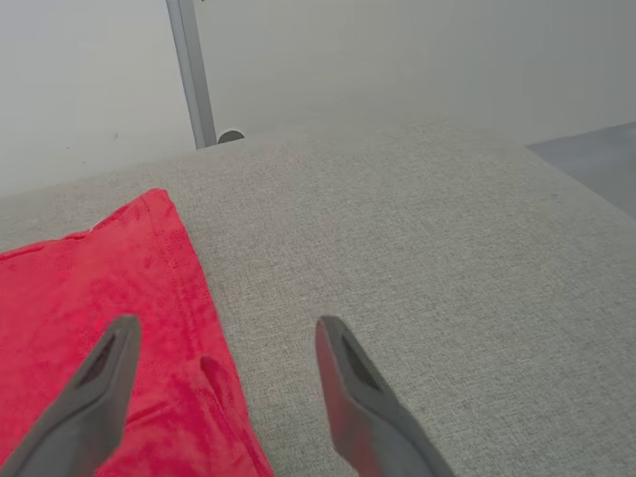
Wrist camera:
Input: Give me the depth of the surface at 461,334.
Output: I'd say 0.237 metres.
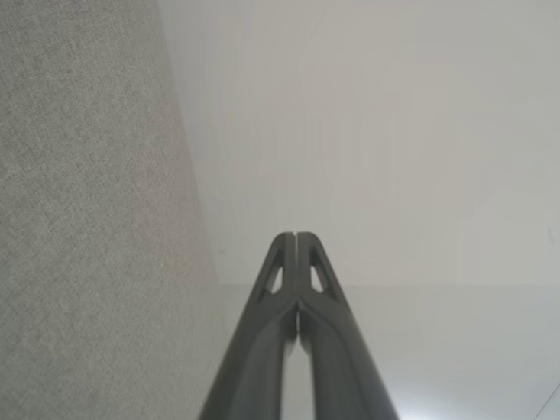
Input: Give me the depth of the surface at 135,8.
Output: I'd say 0.289 metres.
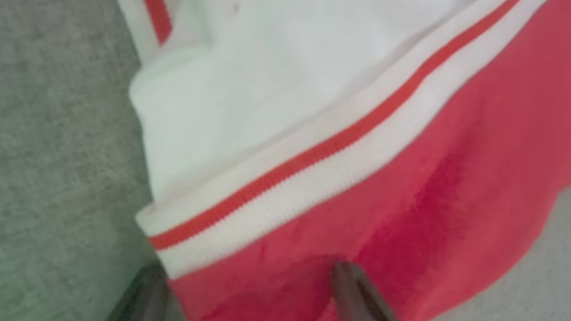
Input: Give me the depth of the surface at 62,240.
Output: I'd say 0.084 metres.
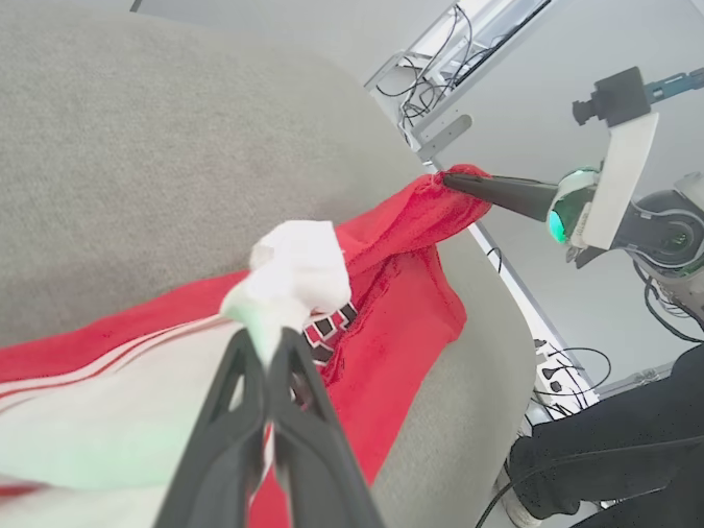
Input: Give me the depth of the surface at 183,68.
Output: I'd say 0.394 metres.
